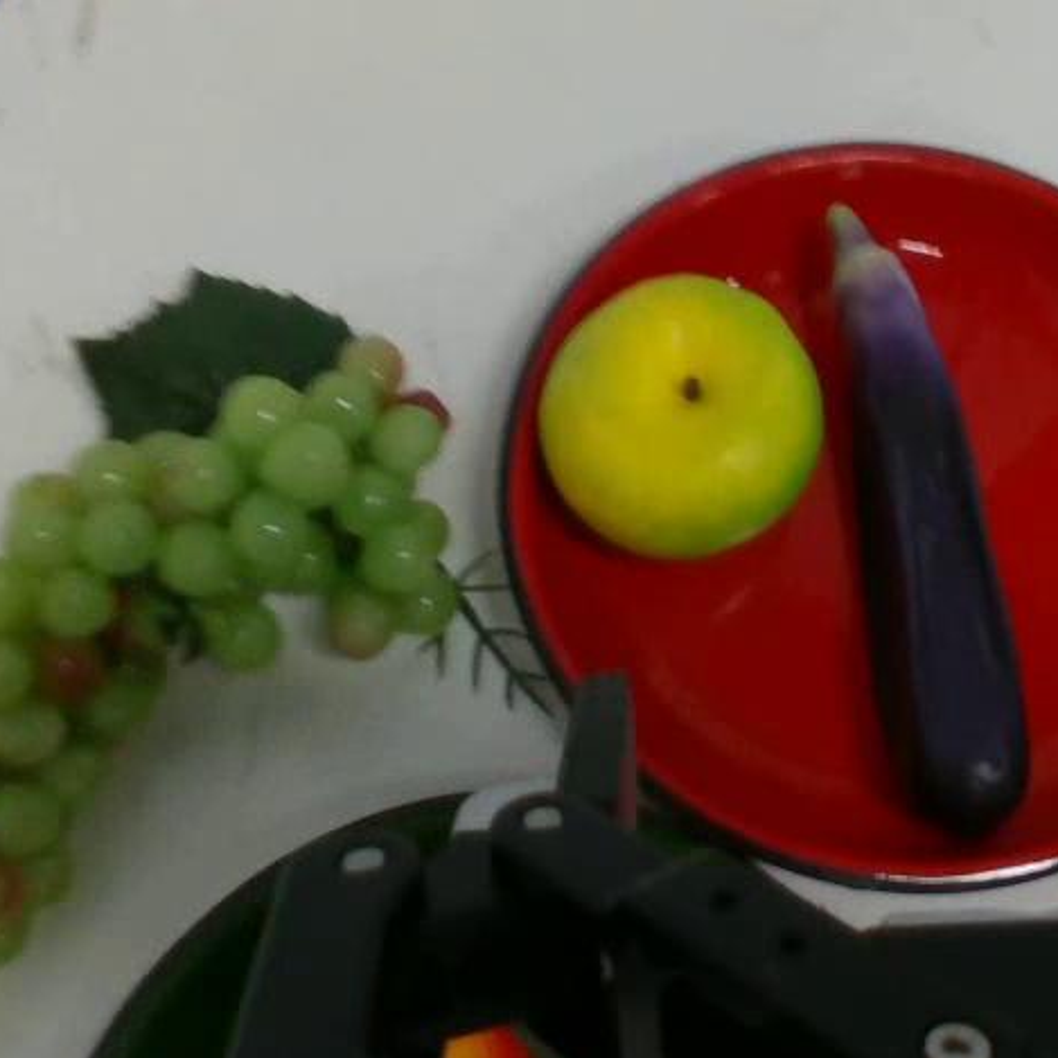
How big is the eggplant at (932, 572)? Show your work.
Real size ~ 18.3 cm
Edge pixels: (890, 251), (967, 832)
Size in pixels = sqrt((967 - 890)**2 + (832 - 251)**2) = 586 px
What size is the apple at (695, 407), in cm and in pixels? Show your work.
Real size ~ 8.0 cm
Edge pixels: (562, 497), (797, 340)
Size in pixels = sqrt((797 - 562)**2 + (497 - 340)**2) = 283 px
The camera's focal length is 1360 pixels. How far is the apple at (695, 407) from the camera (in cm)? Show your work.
Depth = focal length * real size / size in pixels = 1360 * 8.0 / 283 = 38.4 cm
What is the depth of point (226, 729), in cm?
39.6
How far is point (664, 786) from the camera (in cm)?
37.0
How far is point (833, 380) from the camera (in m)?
0.449
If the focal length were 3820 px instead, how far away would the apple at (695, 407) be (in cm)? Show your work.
Depth = focal length * real size / size in pixels = 3820 * 8.0 / 283 = 108.0 cm
